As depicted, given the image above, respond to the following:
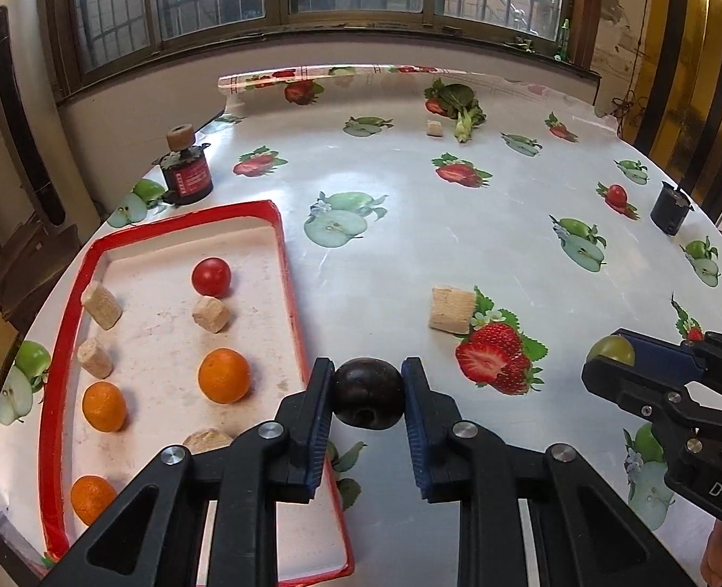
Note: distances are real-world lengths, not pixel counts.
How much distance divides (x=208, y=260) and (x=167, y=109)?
153.6 centimetres

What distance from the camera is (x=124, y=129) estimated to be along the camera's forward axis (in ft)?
4.132

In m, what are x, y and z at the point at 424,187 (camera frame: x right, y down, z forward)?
(0.073, -0.122, 0.361)

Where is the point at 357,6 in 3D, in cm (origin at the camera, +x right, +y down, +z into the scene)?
(-2.2, -124.6, 102.5)

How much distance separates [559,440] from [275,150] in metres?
0.474

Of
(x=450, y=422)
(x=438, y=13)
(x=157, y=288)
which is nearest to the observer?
(x=450, y=422)

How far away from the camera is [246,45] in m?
1.010

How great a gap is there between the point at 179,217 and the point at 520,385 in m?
0.324

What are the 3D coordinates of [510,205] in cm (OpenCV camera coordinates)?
(17.3, -10.2, 34.4)

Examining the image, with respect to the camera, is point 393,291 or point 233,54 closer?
point 393,291

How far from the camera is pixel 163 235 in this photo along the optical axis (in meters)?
0.282

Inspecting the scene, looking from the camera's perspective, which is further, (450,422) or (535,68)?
(535,68)

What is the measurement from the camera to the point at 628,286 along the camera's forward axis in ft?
0.868

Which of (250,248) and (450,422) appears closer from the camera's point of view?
(450,422)

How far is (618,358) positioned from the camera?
0.397 ft

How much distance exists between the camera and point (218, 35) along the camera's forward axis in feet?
3.422

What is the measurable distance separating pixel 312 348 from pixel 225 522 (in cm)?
17.8

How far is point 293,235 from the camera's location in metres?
0.306

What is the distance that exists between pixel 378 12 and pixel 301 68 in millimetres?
944

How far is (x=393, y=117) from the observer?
52.1 cm

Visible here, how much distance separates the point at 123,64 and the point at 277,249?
1.826m

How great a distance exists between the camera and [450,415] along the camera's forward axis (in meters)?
0.090

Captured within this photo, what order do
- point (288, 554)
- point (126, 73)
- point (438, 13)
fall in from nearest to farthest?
point (288, 554) → point (438, 13) → point (126, 73)
